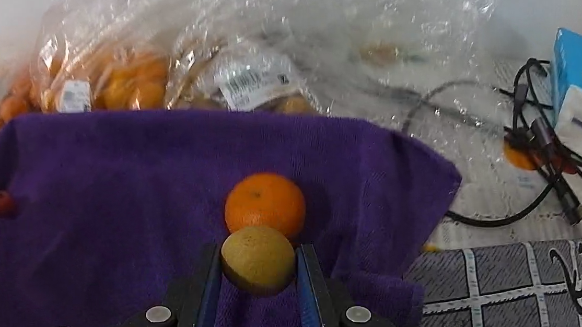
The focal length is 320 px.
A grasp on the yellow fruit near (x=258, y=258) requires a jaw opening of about 0.025 metres.
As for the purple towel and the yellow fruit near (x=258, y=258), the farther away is the purple towel.
